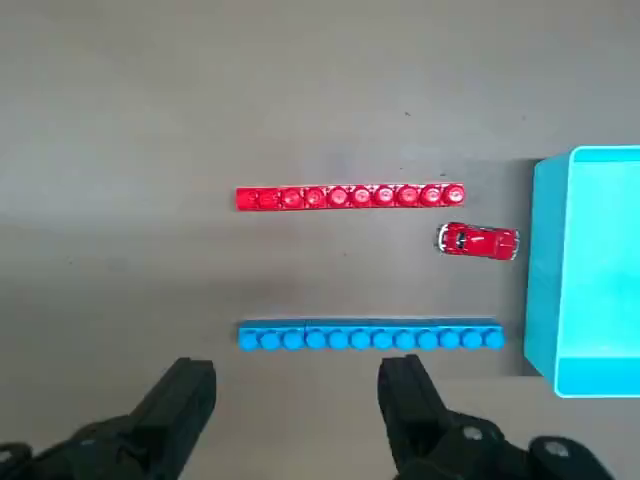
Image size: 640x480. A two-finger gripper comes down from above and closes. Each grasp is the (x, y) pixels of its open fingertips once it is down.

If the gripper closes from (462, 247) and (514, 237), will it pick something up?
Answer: No

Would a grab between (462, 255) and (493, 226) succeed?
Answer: No

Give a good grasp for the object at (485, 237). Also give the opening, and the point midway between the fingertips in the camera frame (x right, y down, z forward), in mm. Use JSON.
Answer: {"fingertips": [[475, 261], [480, 219]], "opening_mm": 62, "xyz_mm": [226, -5, 564]}

